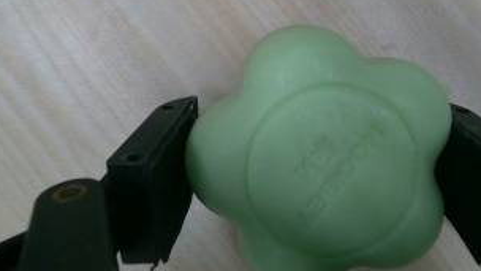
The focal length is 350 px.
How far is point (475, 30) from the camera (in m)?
0.114
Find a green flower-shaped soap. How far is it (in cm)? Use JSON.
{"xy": [314, 148], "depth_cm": 6.7}
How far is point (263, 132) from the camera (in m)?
0.067
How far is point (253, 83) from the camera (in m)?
0.071
